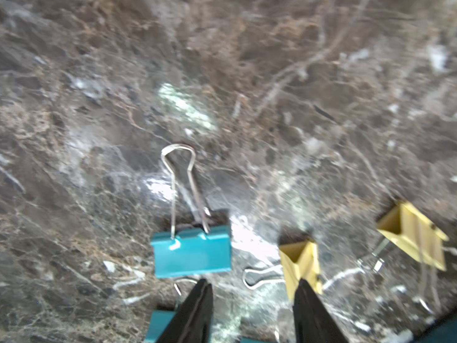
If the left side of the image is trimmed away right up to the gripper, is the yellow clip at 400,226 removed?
No.
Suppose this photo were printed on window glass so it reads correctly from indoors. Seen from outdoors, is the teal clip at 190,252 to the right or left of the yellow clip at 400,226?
Right.
